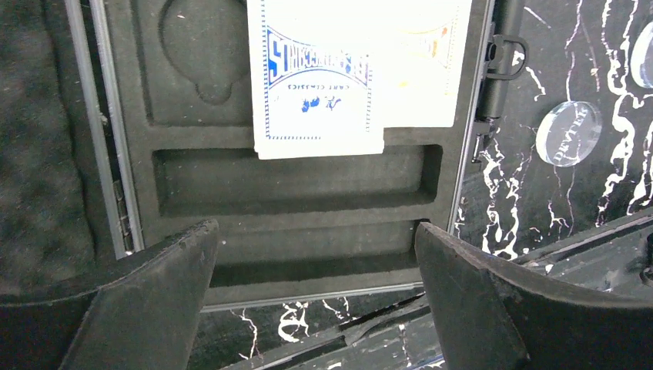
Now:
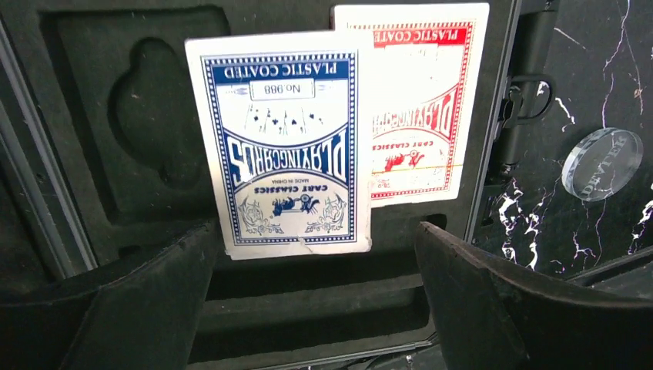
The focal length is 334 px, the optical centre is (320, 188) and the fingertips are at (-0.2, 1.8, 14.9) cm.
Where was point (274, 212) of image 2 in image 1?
[302, 108]
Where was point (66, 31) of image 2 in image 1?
out of view
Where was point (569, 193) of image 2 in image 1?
[543, 159]
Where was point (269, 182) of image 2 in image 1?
[300, 79]
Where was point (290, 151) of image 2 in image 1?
[321, 51]
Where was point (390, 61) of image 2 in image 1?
out of view
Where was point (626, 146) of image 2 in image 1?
[587, 117]
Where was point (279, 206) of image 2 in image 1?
[306, 103]
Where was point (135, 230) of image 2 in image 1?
[170, 134]
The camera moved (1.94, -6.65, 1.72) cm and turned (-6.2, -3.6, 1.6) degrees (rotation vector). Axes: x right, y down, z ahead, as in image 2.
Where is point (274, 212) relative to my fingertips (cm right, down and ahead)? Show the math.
Match in image 1: (302, 108)
Lens distortion: small
With the camera's turn undone = (302, 108) rotated by (6.2, 3.6, -1.6) degrees = (320, 69)
Parallax in y = 69 - 212 = -143 px
Pixels from centre = 69 - 188 = -119 px
Depth = (focal length * move down - pixels from centre * move ahead) / parallax = (334 * (-6.65) - (-119) * 1.72) / (-143) = (-2221.1 - (-204.68)) / (-143) = -2016.42 / (-143) = 14.1 cm
Right of the camera = (x - centre x) * depth / focal length = (274 - 320) * 14.1 / 334 = -1.9 cm
Down from the camera = (y - centre y) * depth / focal length = (212 - 188) * 14.1 / 334 = 1.0 cm
Offset = (right, down, depth) - fingertips = (-1.9, 1.0, 14.1) - (-0.2, 1.8, 14.9) = (-1.7, -0.8, -0.8) cm
Would closing now pinch that exact spot? maybe
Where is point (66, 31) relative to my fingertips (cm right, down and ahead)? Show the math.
Match in image 1: out of view, so can't triangulate
Depth by eye: about 13.0 cm
Right of the camera = (x - centre x) * depth / focal length = (66 - 320) * 13.0 / 334 = -9.9 cm
Down from the camera = (y - centre y) * depth / focal length = (31 - 188) * 13.0 / 334 = -6.1 cm
Offset = (right, down, depth) - fingertips = (-9.9, -6.1, 13.0) - (-0.2, 1.8, 14.9) = (-9.7, -7.9, -1.9) cm
Would closing now pinch that exact spot? no
